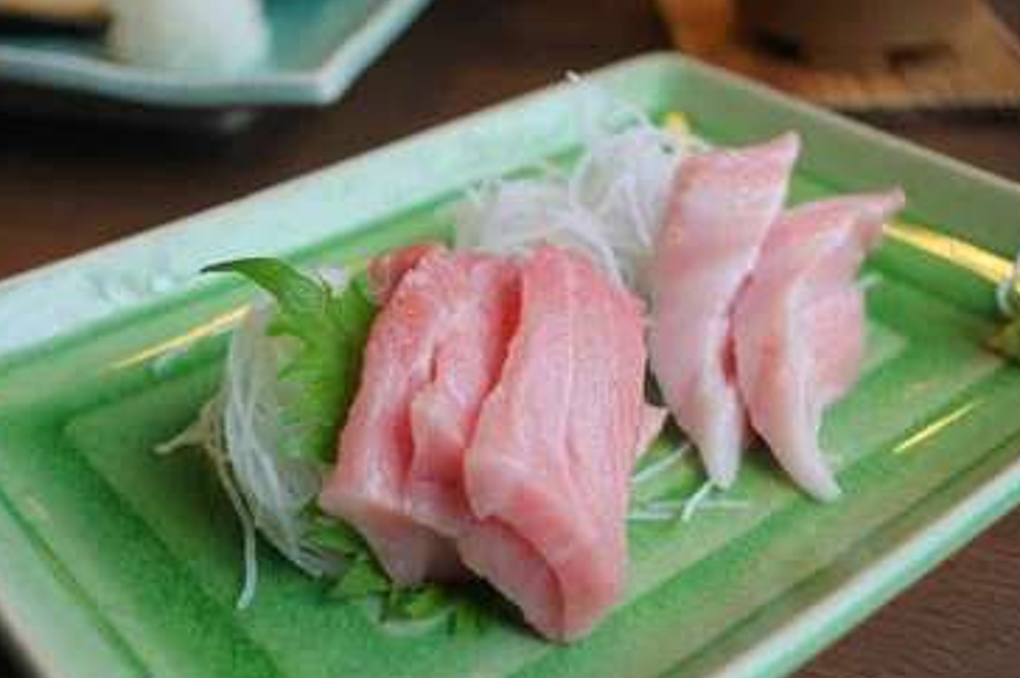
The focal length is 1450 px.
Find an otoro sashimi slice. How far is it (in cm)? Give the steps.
Pixel: (559, 446)
Opposite edges: (542, 631), (575, 253)
Size in pixels = √((575 − 542)² + (631 − 253)²) = 379 px
Actual size ≈ 5.8 cm
Distance = focal length × actual size / size in pixels = 1450 × 5.8 / 379 = 22.2 cm
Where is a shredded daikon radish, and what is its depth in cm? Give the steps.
Pixel: (259, 452)
Opposite edges: (250, 600), (253, 303)
Size in pixels = √((253 − 250)² + (600 − 303)²) = 297 px
Actual size ≈ 4.8 cm
Distance = focal length × actual size / size in pixels = 1450 × 4.8 / 297 = 23.4 cm
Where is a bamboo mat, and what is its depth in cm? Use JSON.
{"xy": [867, 91], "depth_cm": 38.5}
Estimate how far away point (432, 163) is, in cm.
31.4
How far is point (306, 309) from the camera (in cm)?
23.2
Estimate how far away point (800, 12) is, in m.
0.386
